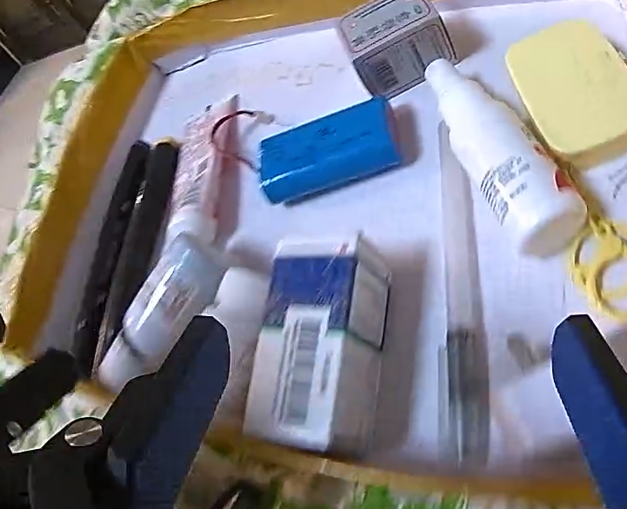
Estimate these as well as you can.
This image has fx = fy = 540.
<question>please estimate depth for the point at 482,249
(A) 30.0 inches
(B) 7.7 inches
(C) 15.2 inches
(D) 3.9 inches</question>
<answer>B</answer>
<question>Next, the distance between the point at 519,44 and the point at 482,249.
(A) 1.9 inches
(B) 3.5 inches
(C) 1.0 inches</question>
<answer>B</answer>
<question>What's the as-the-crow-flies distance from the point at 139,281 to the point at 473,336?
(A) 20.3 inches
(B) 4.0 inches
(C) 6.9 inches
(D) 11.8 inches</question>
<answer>C</answer>
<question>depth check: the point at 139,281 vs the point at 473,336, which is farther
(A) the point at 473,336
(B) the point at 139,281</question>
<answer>B</answer>
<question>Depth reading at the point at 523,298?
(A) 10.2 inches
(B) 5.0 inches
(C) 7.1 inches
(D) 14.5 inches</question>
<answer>C</answer>
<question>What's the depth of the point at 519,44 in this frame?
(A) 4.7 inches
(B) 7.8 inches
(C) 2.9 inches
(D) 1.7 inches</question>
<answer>B</answer>
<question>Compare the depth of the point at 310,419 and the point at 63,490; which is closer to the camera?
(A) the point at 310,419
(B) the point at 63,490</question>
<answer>B</answer>
